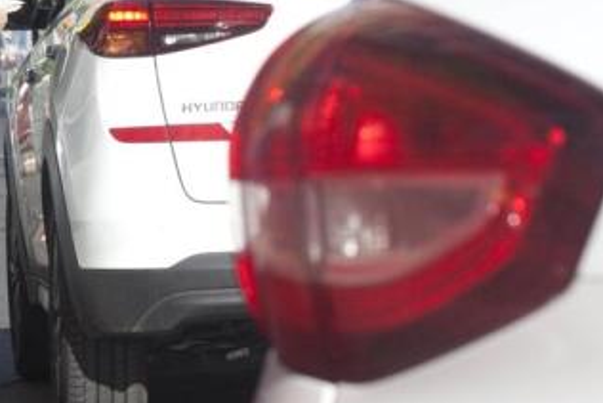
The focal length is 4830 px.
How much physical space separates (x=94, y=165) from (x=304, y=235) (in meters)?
8.82

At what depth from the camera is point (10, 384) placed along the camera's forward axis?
16.4 metres

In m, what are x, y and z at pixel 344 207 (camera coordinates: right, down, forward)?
(0.03, 0.00, 3.85)

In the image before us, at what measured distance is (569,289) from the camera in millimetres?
3733

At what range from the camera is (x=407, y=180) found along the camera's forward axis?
381cm

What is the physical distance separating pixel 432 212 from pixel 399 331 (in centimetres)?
11

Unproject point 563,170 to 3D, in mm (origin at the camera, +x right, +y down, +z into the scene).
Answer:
(202, -24, 3721)

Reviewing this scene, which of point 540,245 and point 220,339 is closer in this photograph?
point 540,245

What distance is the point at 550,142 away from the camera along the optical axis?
3.72m

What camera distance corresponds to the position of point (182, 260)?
12.5 meters

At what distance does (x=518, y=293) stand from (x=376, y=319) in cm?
14

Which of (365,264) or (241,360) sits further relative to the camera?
(241,360)

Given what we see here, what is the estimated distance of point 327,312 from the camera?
387cm

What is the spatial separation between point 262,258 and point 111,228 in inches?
340

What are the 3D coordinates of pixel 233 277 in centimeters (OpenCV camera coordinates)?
(-18, 20, 1254)

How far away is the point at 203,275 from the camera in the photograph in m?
12.5

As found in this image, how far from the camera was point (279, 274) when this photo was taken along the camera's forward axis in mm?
3936

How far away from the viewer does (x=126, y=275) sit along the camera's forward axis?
12.6 m

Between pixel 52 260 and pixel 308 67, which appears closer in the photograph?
pixel 308 67

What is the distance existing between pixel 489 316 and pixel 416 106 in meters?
0.18

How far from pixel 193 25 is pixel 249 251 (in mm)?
8462
